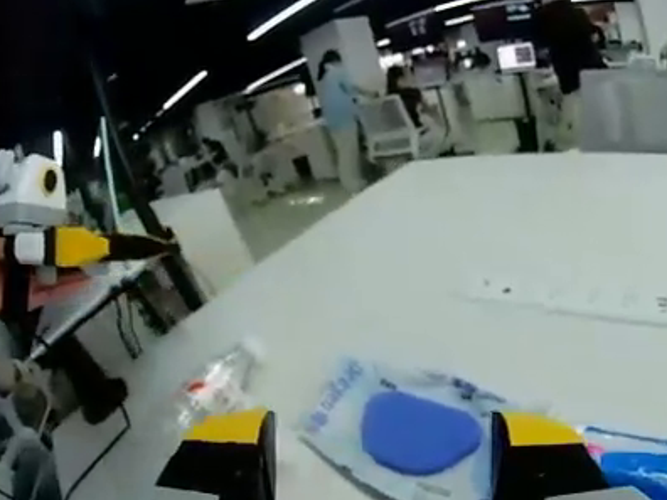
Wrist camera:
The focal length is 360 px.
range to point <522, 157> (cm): 81.1
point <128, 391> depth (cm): 47.7
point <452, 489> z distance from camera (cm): 20.4
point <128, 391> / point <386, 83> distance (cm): 311.0
